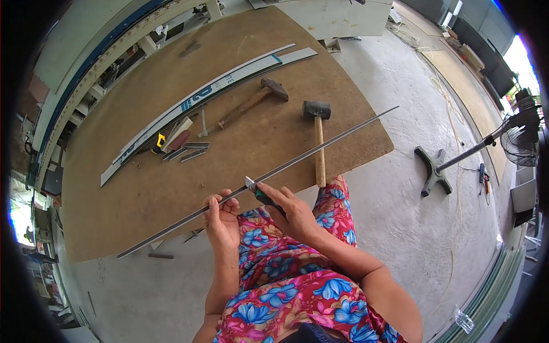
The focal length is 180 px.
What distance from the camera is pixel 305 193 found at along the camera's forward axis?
39.24 inches

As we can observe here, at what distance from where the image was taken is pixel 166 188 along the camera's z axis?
1.639ft

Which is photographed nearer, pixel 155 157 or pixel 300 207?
pixel 300 207

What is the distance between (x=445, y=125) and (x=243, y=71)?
1708 millimetres

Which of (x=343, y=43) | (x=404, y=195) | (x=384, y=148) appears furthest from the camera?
(x=343, y=43)

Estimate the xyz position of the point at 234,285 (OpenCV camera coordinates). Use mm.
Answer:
(-96, 239, 310)

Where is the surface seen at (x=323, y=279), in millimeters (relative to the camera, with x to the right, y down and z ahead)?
(76, 187, 263)

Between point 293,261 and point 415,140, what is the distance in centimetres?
126.6

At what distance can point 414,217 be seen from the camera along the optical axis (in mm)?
887

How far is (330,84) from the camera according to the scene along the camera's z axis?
0.57 m

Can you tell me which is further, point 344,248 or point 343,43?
point 343,43

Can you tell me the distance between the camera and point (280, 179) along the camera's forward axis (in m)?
0.50

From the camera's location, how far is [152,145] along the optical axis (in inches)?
20.07

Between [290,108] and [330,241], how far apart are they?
417 mm

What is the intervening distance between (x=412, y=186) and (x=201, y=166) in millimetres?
1228

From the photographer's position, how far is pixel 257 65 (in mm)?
567

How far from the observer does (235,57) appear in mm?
624

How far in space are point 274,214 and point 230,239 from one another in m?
0.10

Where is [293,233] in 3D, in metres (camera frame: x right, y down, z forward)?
(0.025, 0.114, 0.317)

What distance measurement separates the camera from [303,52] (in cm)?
58.9

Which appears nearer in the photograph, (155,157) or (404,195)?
(155,157)

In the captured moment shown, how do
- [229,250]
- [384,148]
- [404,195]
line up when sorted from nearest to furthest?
1. [229,250]
2. [384,148]
3. [404,195]

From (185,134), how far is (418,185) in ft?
4.50
